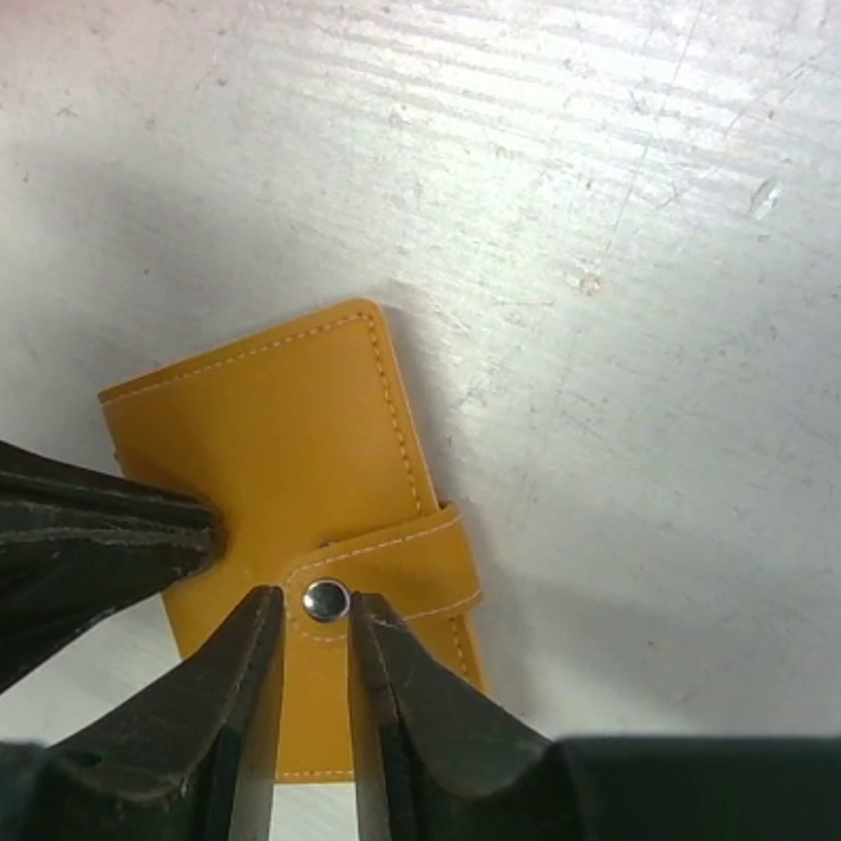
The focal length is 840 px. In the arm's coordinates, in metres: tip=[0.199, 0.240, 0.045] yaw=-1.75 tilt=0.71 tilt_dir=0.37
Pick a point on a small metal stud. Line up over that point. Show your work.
Small metal stud: at (327, 598)
Going straight down, the gripper lands at: (373, 561)
Offset right in the image ≈ -0.010 m
Offset up in the image ≈ -0.010 m
Image right, in the arm's axes = (cos(yaw), sin(yaw)) = (cos(-1.75), sin(-1.75)) = (-0.178, -0.984)
Image up, in the arm's axes = (-sin(yaw), cos(yaw)) = (0.984, -0.178)
Move = offset right * image right + offset up * image up = -0.010 * (-0.178, -0.984) + (-0.010) * (0.984, -0.178) = (-0.008, 0.012) m
Goal = tip + move = (0.199, 0.240) + (-0.008, 0.012) = (0.191, 0.252) m
Distance to move = sqrt((-0.008)^2 + 0.012^2) = 0.014 m
Lined up to begin with (within 0.02 m)? 0.014 < 0.02, so yes
